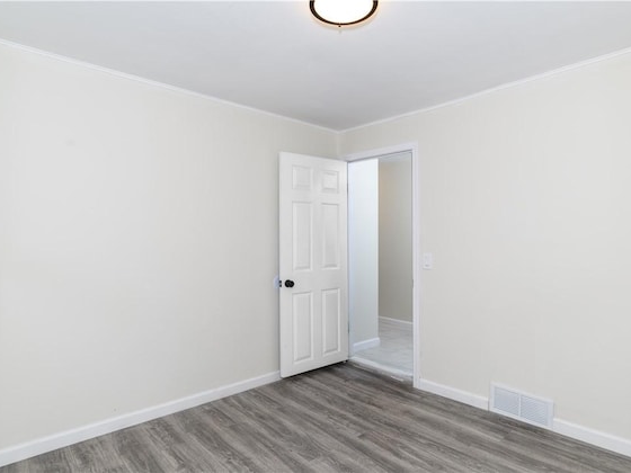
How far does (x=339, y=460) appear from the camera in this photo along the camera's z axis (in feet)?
7.82

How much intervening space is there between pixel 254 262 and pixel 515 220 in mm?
2174

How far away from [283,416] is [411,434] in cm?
95

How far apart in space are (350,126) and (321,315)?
77.4 inches

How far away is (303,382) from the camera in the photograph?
11.9 feet

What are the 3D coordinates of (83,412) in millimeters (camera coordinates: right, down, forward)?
(-1529, 1167, 2650)

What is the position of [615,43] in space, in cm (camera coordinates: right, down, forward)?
(178, -115, 227)

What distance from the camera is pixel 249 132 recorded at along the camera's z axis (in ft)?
11.6

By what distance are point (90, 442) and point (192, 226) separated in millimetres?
1597

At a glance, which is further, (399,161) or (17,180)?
(399,161)

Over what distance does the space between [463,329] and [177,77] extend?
2927 millimetres

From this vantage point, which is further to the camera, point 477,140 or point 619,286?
point 477,140

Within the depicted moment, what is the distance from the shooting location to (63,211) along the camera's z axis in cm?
258

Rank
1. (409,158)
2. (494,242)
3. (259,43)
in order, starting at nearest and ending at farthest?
(259,43)
(494,242)
(409,158)

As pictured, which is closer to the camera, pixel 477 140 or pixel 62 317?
pixel 62 317

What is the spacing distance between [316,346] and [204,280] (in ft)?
4.31

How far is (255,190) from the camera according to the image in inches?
140

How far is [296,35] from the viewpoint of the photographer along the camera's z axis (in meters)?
2.23

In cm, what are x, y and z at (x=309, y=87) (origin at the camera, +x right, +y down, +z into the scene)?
(-4, -114, 300)

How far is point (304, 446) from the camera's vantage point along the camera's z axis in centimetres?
255

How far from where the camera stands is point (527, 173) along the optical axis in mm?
2799

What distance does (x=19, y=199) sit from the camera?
7.99 ft

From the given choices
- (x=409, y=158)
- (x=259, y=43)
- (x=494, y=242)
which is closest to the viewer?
(x=259, y=43)
